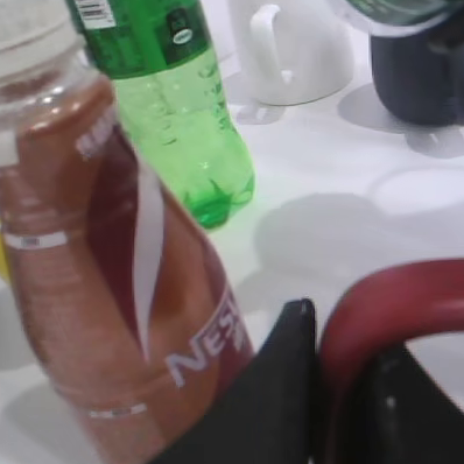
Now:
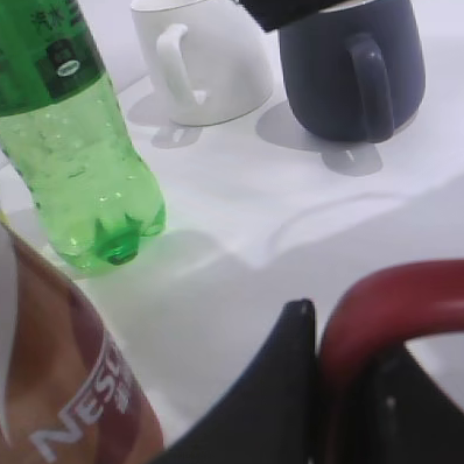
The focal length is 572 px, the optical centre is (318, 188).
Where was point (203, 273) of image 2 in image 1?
[291, 241]
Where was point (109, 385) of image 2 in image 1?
[229, 322]
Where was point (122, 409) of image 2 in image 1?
[238, 347]
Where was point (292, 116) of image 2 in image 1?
[376, 98]
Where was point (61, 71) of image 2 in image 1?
[176, 39]
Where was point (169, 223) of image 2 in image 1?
[257, 193]
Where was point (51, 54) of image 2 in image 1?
[169, 22]
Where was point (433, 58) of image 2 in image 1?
out of view
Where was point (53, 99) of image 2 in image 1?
[167, 65]
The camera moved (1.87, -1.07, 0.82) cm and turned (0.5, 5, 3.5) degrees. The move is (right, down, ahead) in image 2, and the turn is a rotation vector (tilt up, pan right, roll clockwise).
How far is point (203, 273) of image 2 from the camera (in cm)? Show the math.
In image 1: (291, 241)
Lens distortion: small
With the camera's turn undone = (291, 241) rotated by (-0.5, -5, -3.5) degrees = (244, 250)
Disparity in x = 244 − 203 = 41 px
Pixels from centre = 244 − 318 = -74 px
Depth = (focal length × move right − pixels from centre × move ahead) ÷ disparity = (572 × 1.87 − (-74) × 0.82) ÷ 41 = (1069.64 − (-60.68)) ÷ 41 = 1130.32 ÷ 41 = 27.6 cm
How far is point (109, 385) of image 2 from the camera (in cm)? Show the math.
In image 1: (229, 322)
Lens distortion: small
With the camera's turn undone = (229, 322) rotated by (-0.5, -5, -3.5) degrees = (186, 336)
Disparity in x = 186 − 109 = 77 px
Pixels from centre = 186 − 318 = -132 px
Depth = (focal length × move right − pixels from centre × move ahead) ÷ disparity = (572 × 1.87 − (-132) × 0.82) ÷ 77 = (1069.64 − (-108.24)) ÷ 77 = 1177.88 ÷ 77 = 15.3 cm
